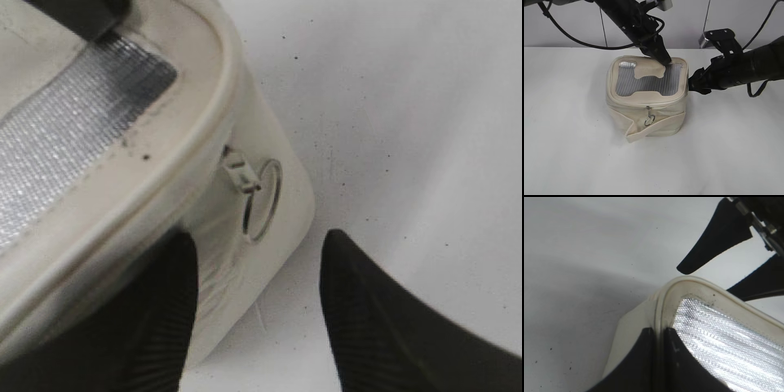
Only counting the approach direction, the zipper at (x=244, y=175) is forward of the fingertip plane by 0.5 cm.
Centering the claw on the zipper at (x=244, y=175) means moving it 0.4 cm to the left and 2.7 cm up.
